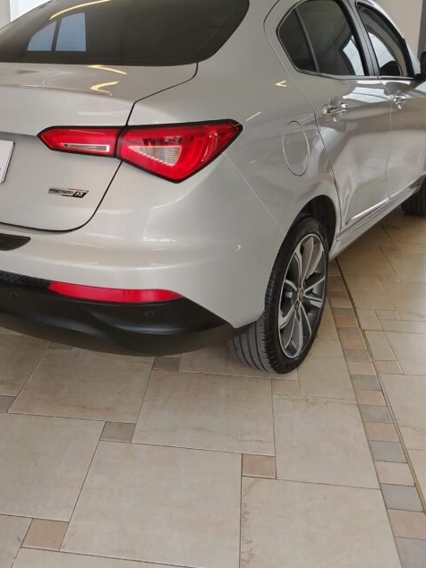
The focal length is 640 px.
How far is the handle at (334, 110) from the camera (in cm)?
235.7
